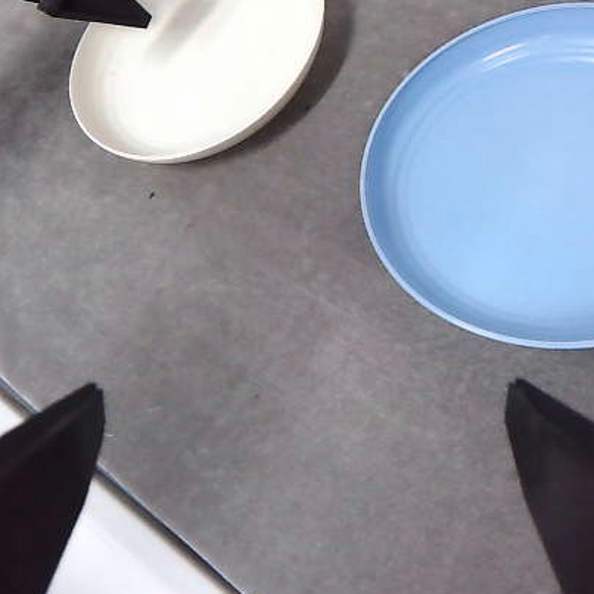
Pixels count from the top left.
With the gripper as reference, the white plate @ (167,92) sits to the left.
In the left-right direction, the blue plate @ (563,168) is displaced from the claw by 14 cm right.
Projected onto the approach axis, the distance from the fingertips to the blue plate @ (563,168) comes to 24 cm.
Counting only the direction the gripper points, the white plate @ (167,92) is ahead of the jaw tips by 39 cm.
